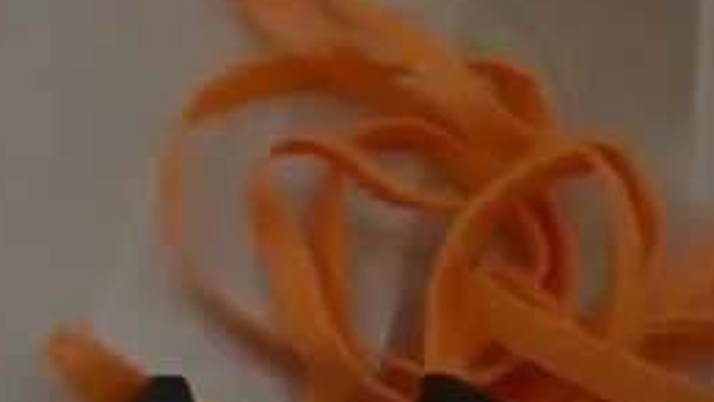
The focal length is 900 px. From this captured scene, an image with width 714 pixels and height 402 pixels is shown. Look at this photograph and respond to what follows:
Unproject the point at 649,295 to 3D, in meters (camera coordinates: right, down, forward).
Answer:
(0.042, 0.014, 0.136)

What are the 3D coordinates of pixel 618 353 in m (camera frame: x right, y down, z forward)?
(0.034, 0.020, 0.122)

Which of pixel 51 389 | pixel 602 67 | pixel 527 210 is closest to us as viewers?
pixel 51 389

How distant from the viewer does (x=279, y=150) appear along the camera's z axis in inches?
5.50

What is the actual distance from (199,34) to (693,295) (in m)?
0.088

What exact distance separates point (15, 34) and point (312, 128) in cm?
5.2

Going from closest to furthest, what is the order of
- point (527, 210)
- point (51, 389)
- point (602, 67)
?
point (51, 389)
point (527, 210)
point (602, 67)

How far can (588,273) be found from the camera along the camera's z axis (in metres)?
0.140

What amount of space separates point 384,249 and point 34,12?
0.071 meters

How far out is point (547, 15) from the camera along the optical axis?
0.551ft

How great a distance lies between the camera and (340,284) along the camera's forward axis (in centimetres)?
13.1

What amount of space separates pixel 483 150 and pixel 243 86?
0.039 metres

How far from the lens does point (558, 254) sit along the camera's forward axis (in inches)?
5.38

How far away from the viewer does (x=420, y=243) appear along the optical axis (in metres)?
0.139

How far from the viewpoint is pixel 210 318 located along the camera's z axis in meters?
0.127

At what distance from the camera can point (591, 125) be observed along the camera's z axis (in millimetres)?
158

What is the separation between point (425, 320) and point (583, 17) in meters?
0.072

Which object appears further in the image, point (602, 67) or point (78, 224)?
point (602, 67)

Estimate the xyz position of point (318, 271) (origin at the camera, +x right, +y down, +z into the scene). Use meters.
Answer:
(-0.006, 0.010, 0.130)

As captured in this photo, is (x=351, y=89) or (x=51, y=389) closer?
(x=51, y=389)

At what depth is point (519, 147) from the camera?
14.3cm

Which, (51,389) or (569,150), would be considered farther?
(569,150)
